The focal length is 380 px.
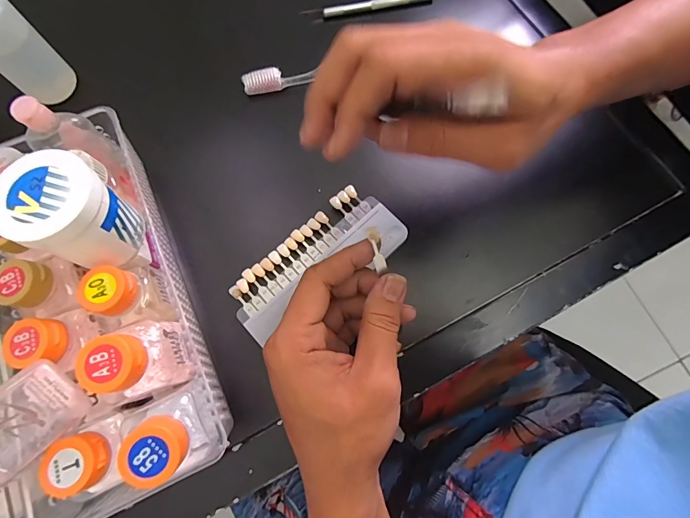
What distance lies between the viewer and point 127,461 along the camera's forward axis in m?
0.187

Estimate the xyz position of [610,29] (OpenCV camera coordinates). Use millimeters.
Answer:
(162, -141, 226)

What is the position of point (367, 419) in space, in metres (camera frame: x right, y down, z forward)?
(0.012, 0.088, 0.212)

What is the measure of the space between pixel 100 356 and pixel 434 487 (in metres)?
0.326

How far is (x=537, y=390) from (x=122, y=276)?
40.3 cm

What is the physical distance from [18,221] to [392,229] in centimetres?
24.4

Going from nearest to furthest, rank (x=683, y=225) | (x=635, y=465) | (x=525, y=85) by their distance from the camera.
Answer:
(x=525, y=85) → (x=635, y=465) → (x=683, y=225)

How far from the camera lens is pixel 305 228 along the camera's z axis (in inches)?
12.44

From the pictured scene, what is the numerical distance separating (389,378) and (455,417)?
242mm

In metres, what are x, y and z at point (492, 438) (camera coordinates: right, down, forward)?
(0.148, 0.179, 0.385)

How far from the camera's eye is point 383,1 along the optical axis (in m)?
0.380

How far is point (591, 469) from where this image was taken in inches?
10.90

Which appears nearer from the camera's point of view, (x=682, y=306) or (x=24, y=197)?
(x=24, y=197)

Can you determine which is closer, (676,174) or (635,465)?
(635,465)

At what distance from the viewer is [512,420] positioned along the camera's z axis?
393 millimetres

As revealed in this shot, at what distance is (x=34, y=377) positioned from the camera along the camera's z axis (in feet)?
0.682

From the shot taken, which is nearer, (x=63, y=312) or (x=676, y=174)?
(x=63, y=312)

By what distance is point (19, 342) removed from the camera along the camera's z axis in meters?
0.224

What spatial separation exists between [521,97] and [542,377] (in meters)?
0.330

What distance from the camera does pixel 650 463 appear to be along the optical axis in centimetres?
25.6

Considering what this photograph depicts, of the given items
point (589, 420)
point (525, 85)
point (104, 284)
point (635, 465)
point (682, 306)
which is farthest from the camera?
point (682, 306)

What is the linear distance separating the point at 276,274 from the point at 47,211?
0.154 metres

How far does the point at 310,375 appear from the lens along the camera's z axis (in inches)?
8.44
